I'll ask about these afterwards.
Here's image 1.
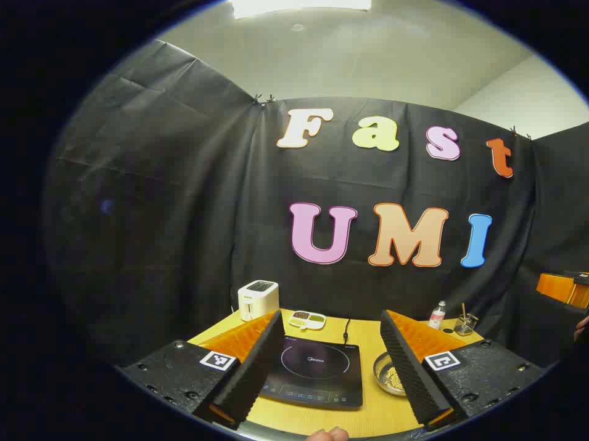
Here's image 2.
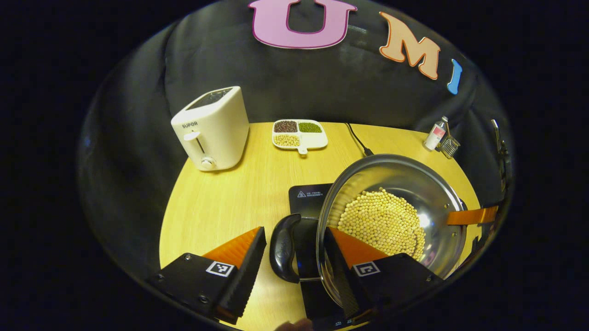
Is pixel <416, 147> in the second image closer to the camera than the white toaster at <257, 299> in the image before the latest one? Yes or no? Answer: yes
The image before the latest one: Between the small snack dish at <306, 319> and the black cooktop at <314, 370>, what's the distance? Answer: 16.6 in
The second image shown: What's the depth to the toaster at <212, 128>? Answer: 8.1 in
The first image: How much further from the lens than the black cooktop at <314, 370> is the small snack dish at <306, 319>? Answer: 16.3 in
